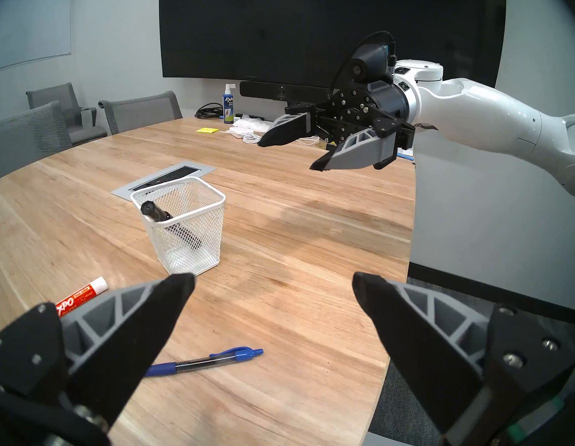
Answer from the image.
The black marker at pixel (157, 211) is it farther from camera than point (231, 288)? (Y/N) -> N
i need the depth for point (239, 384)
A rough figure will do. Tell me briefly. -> Around 22cm.
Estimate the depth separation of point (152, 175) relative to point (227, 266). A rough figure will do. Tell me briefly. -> It's 24cm farther away.
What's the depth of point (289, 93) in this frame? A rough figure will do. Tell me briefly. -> Roughly 106cm from the viewpoint.
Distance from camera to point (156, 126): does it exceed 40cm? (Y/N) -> Y
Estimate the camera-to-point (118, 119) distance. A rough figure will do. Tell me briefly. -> Maybe 95cm.
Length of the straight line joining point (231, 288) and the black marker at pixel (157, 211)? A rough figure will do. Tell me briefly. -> Close to 14cm.
